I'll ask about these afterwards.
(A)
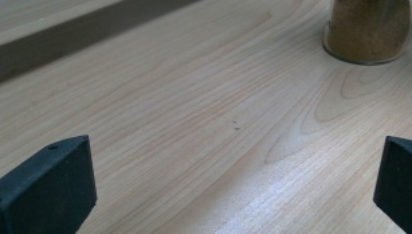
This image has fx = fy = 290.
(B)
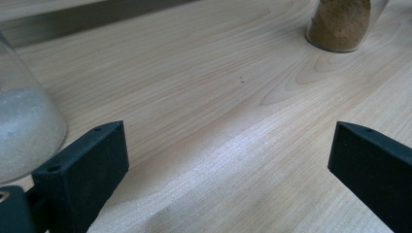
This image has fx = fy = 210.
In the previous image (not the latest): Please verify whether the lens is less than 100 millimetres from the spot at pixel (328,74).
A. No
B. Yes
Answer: A
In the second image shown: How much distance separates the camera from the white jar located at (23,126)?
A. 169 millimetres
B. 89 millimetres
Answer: B
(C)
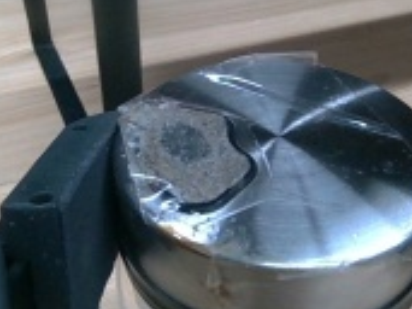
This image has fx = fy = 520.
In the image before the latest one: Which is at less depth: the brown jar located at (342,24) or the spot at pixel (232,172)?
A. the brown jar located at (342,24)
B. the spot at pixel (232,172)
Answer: B
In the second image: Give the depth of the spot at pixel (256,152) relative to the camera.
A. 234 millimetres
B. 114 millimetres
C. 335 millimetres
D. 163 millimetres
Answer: B
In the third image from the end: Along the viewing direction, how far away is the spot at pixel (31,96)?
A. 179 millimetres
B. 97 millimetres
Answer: A
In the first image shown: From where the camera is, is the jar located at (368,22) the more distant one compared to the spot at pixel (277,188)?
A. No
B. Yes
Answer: B
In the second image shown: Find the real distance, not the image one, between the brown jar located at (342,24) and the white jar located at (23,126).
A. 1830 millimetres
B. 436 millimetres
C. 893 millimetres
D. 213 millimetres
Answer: D
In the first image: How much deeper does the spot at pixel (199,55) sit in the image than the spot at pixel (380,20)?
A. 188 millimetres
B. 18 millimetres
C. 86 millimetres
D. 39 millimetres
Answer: D
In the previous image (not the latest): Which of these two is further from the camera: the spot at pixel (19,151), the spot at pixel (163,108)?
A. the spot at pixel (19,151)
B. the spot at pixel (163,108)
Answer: B
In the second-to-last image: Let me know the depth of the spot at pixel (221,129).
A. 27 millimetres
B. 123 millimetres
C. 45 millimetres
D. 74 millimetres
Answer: B
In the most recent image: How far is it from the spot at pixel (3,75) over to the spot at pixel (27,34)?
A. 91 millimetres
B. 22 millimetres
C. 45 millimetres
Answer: C
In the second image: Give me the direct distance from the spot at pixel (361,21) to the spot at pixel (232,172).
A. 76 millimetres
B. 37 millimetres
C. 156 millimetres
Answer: C
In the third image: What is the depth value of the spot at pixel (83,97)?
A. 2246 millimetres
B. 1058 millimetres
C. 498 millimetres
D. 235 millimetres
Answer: D
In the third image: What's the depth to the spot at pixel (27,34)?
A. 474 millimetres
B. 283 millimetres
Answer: B
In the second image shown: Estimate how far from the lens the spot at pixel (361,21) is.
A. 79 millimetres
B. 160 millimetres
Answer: B
